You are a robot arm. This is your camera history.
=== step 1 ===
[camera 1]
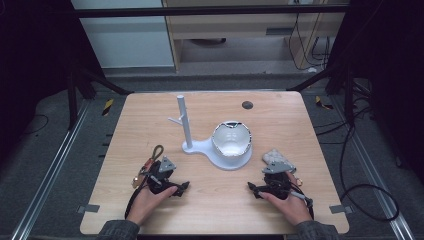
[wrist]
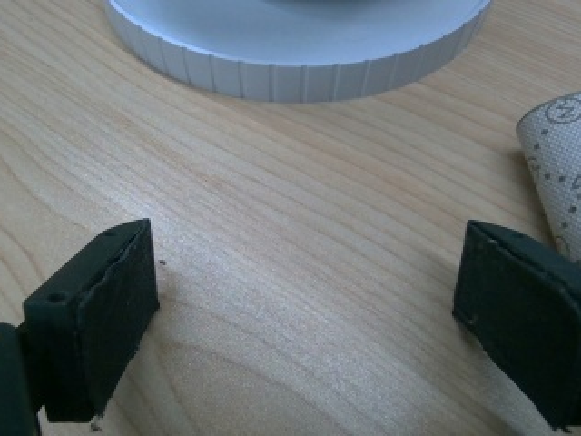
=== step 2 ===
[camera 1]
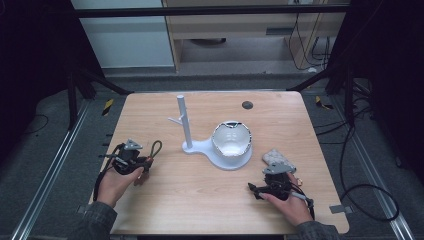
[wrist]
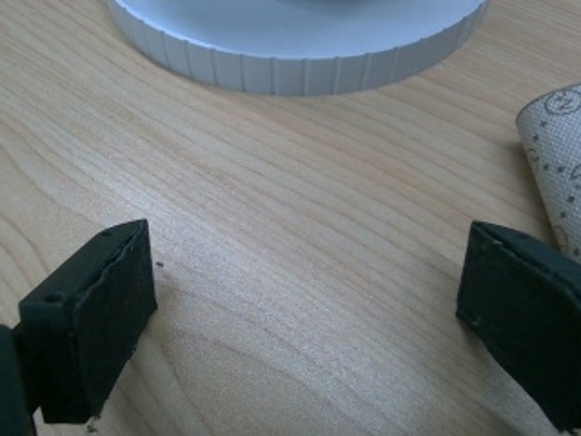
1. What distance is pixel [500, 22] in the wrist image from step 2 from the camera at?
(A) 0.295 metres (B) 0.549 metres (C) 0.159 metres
C
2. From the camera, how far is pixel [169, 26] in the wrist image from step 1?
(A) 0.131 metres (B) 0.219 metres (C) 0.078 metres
A
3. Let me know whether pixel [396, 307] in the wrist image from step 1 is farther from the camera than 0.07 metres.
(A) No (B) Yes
B
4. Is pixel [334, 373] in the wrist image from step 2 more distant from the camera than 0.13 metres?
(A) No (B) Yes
A
